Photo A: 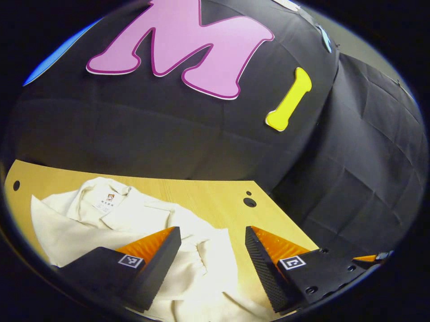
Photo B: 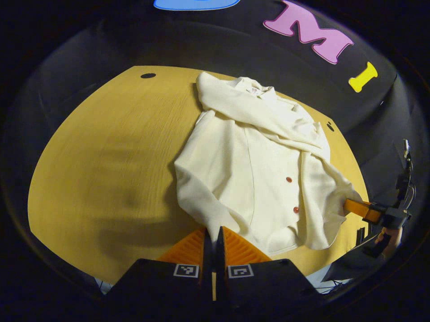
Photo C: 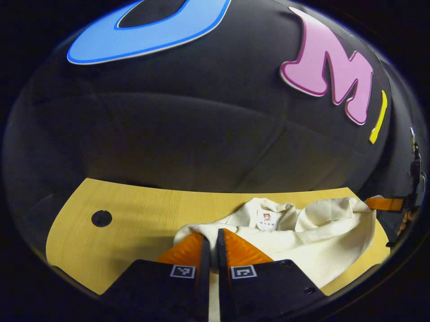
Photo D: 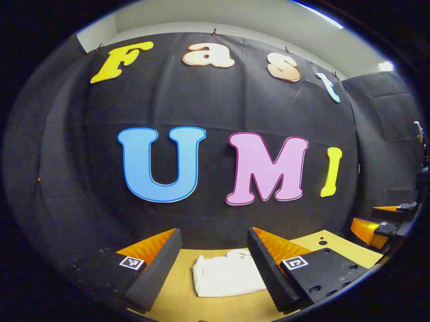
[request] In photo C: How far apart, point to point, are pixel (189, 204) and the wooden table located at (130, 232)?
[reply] 162 mm
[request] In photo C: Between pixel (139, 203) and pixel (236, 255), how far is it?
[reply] 291 mm
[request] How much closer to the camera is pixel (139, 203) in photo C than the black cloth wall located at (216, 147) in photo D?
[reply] 205 mm
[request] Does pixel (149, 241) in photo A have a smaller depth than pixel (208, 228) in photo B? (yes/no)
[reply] Yes
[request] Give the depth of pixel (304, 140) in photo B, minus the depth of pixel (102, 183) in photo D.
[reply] -201 mm
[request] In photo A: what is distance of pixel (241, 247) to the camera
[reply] 306 mm
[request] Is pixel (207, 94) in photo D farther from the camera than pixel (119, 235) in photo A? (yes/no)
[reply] Yes
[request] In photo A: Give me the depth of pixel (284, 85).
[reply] 342 mm
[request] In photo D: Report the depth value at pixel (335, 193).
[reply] 560 mm
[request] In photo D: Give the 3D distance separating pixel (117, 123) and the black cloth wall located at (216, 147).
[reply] 408 mm
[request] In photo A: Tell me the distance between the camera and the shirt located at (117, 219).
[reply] 234 mm
